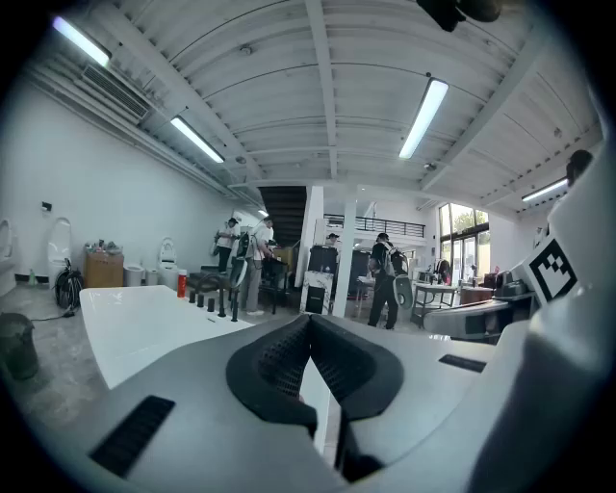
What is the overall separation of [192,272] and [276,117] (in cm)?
482.0

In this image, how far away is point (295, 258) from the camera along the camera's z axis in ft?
12.522

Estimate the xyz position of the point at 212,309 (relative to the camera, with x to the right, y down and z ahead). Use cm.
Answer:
(-82.7, 57.2, 102.7)

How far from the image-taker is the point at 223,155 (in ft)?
10.271

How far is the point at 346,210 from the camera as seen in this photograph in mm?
3415

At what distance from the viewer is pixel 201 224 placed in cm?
412.4

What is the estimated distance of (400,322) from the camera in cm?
286.7

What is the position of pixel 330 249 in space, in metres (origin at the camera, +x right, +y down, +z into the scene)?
(0.511, 0.206, 3.666)

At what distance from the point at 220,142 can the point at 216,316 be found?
11.852 ft

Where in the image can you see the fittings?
(220, 304)

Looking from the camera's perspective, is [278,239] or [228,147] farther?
[278,239]

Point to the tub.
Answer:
[135, 328]

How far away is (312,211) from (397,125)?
3018 mm

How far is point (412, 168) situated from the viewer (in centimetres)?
287.4

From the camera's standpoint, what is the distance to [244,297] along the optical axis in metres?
2.588

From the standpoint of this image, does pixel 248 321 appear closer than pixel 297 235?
Yes

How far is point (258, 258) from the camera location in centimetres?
254.9

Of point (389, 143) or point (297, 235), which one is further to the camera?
point (297, 235)

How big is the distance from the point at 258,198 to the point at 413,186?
213.53 inches
